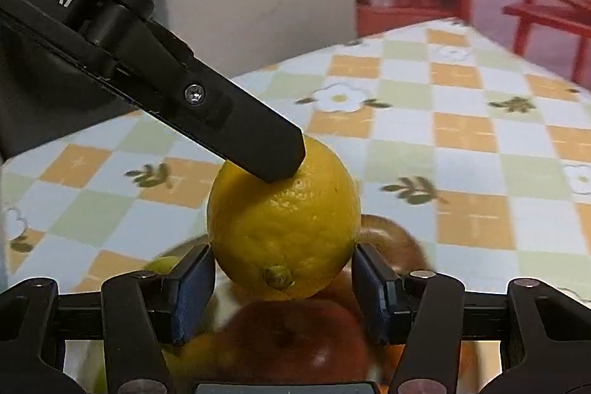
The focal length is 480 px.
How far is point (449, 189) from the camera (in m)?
0.334
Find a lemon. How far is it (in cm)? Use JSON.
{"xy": [281, 240], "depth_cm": 12.1}
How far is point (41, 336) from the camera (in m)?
0.067
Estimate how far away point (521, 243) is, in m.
0.282
